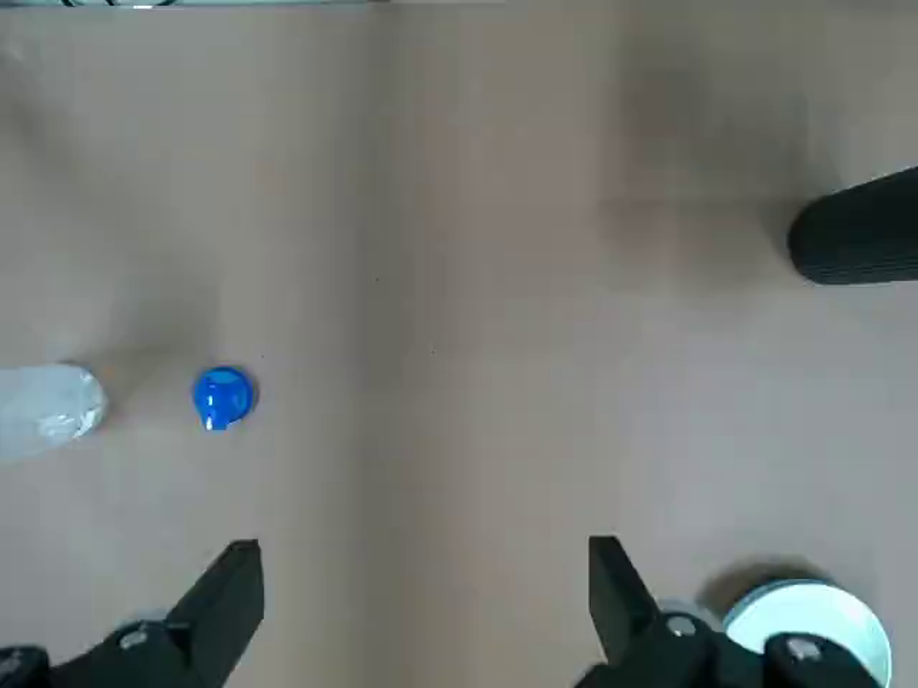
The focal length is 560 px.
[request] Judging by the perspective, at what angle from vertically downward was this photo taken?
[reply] 3°
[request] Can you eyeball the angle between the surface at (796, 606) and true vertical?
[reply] 76°
